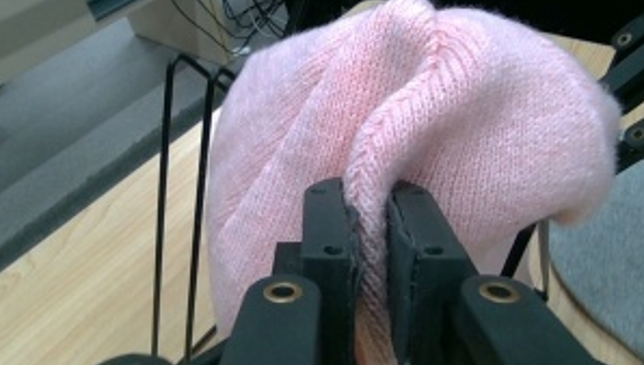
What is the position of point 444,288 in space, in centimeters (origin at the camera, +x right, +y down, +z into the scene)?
(2.0, 1.8, 7.8)

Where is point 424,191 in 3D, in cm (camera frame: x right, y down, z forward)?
(2.2, 0.2, 10.1)

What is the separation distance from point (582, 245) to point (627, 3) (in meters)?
0.965

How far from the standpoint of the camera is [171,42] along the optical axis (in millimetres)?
1773

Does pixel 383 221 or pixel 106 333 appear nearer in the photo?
pixel 383 221

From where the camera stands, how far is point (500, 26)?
0.387 feet

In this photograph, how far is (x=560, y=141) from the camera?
108mm

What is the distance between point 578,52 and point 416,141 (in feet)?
1.471

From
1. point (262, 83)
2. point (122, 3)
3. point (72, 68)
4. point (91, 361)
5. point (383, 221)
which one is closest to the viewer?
point (383, 221)

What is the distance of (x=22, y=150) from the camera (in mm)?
1470

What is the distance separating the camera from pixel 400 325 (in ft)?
0.277

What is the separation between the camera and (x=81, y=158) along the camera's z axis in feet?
4.597

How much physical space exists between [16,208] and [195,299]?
1.235 metres

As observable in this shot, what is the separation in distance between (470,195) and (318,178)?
3.9cm

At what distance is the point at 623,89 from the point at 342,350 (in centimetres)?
18.8

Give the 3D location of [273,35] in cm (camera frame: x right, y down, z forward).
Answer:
(-18.2, -54.7, 175.8)

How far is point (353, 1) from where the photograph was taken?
143.0 cm

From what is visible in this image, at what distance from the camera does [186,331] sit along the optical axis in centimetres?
29.5

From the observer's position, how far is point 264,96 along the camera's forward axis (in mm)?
153

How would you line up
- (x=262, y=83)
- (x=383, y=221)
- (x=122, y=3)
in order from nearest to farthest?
(x=383, y=221)
(x=262, y=83)
(x=122, y=3)

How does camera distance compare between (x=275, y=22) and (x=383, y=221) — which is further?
(x=275, y=22)

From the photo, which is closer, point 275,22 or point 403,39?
point 403,39

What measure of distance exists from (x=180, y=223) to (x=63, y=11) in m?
1.098
